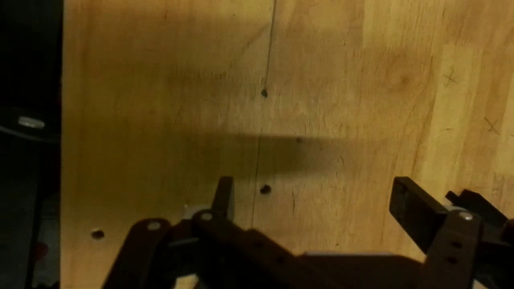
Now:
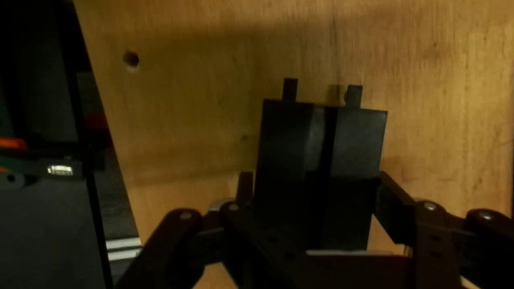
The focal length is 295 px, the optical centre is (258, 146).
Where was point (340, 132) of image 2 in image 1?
out of view
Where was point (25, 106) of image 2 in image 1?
out of view
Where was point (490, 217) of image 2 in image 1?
on the gripper
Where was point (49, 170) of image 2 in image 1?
out of view
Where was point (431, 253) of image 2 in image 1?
on the gripper
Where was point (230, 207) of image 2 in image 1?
on the gripper
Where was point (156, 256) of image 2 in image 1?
on the gripper
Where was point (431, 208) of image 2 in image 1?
on the gripper
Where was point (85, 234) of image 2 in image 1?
out of view
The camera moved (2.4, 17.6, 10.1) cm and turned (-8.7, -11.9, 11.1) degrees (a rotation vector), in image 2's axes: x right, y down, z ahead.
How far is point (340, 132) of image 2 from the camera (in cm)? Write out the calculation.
Same point in image 1: out of view, so can't triangulate
Depth by eye ~ 15.2 cm
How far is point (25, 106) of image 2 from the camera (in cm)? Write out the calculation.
Same point in image 1: out of view, so can't triangulate
Depth by eye ~ 25.9 cm
